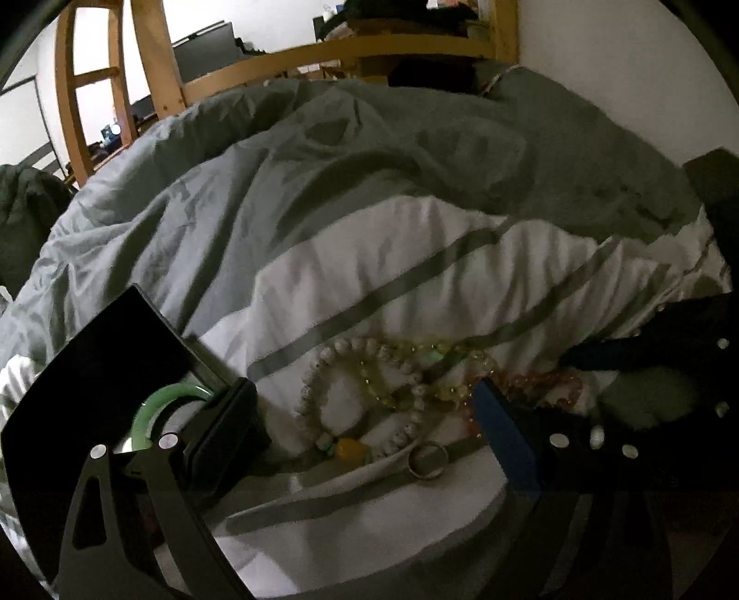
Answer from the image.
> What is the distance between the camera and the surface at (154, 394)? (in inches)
I'd estimate 5.5 in.
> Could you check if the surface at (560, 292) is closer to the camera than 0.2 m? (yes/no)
yes
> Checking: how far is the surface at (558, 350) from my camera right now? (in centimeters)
Maybe 13.2 cm.
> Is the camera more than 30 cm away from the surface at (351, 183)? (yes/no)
no
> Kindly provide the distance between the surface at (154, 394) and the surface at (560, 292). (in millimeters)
Roughly 246 mm in a straight line.
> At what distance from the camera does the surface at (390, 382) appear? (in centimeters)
Close to 14.4 cm.
